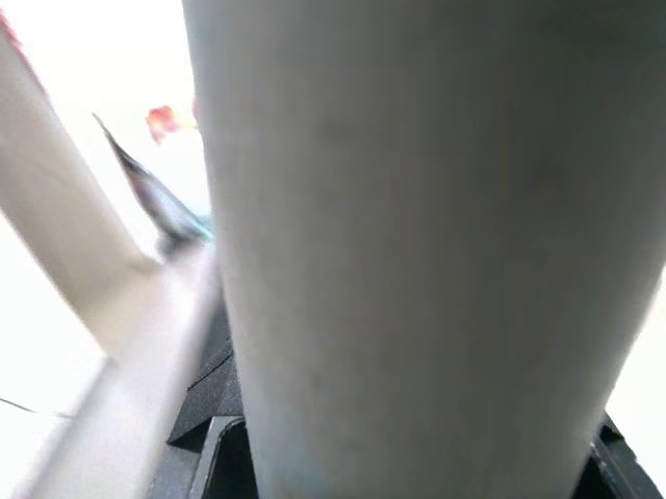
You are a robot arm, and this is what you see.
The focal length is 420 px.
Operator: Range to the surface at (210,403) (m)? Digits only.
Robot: 0.067
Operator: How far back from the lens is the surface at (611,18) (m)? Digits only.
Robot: 0.036
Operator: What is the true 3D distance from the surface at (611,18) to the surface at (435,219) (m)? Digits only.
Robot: 0.023
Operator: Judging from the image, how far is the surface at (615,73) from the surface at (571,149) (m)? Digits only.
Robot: 0.007
